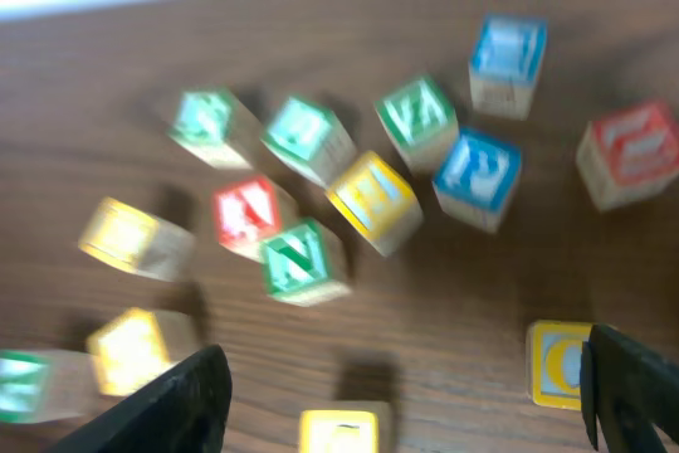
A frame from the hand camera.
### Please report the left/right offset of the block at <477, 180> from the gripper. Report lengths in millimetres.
35 mm right

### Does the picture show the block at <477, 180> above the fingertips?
yes

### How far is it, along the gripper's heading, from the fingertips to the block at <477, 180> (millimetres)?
98 mm

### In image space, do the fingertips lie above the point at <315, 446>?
yes

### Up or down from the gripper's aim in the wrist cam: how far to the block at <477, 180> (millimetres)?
15 mm up

